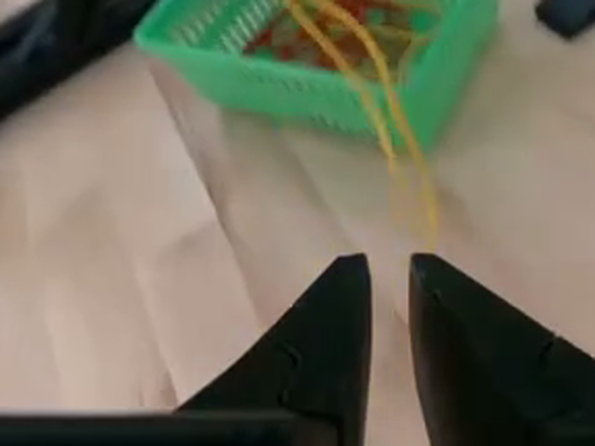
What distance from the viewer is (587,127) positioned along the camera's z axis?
0.27 metres

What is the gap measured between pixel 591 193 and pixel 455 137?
63 millimetres

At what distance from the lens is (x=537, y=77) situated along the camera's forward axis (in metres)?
0.29

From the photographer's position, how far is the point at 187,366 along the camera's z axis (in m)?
0.28

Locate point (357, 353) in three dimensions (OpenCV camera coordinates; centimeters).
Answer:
(0.7, 1.4, 7.4)

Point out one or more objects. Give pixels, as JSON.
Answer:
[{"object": "band", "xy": [347, 54]}]

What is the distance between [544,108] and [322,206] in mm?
104

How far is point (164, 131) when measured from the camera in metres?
0.36

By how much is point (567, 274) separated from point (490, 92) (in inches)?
3.73

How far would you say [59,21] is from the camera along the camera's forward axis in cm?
39.8

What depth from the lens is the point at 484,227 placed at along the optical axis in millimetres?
260

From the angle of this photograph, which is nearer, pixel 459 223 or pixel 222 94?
pixel 459 223

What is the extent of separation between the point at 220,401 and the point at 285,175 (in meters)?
0.25

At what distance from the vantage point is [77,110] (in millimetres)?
396

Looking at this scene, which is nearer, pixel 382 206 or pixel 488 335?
pixel 488 335

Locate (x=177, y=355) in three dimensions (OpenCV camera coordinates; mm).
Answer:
(-49, 54, 282)

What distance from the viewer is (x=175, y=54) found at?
0.993 ft
